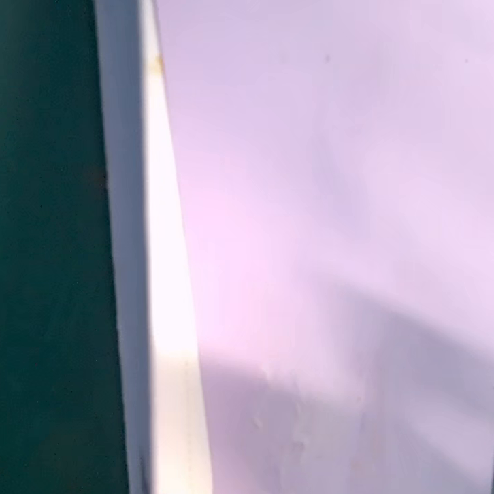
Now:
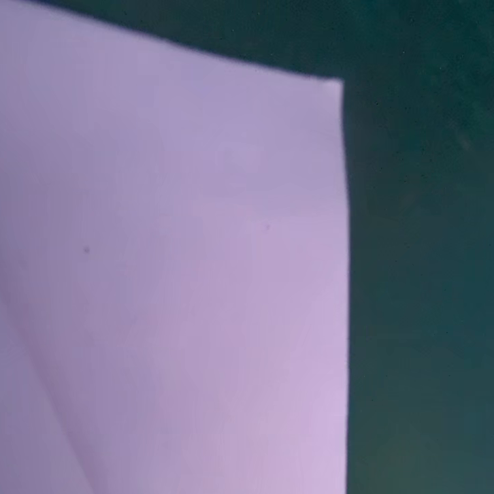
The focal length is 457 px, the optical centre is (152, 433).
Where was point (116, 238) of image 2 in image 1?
out of view
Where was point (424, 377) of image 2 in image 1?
out of view
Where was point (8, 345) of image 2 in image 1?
out of view
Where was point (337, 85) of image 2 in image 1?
out of view
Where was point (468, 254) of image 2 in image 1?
out of view
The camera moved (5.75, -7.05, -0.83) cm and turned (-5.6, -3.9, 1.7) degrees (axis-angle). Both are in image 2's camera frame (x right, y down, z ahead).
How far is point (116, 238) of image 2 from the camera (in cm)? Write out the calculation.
In image 1: out of view, so can't triangulate
Estimated depth ≈ 8.6 cm
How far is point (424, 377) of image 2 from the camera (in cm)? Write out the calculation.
In image 1: out of view, so can't triangulate
Estimated depth ≈ 12.8 cm
